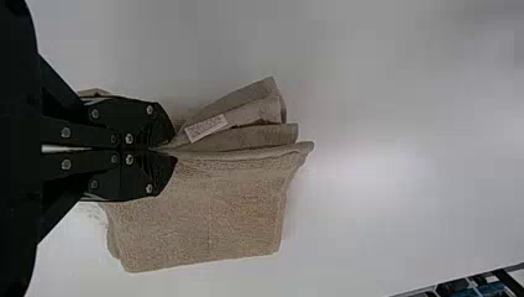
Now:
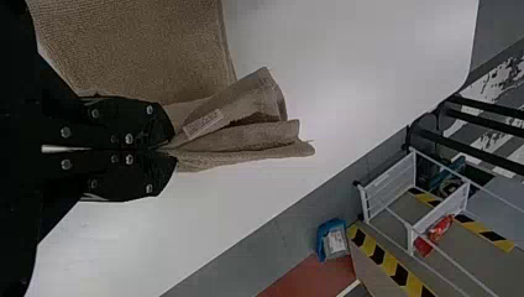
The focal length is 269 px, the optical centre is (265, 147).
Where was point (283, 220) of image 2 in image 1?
hidden
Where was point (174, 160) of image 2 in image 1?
on the gripper
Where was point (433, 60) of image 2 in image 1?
[497, 232]
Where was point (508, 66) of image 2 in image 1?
out of view
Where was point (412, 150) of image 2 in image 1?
hidden
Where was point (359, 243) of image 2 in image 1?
out of view
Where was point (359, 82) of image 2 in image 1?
[400, 235]
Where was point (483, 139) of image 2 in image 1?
out of view
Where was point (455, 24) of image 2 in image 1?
out of view
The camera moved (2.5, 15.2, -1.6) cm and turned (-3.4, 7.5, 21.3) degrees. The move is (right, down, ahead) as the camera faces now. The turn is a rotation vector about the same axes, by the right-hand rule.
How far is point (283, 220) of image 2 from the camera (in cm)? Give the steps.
Same point in image 1: hidden, so can't triangulate
Estimated depth ≈ 175.9 cm
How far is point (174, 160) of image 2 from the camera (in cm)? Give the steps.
Same point in image 1: it moves with the camera, so can't triangulate
Estimated depth ≈ 19.5 cm
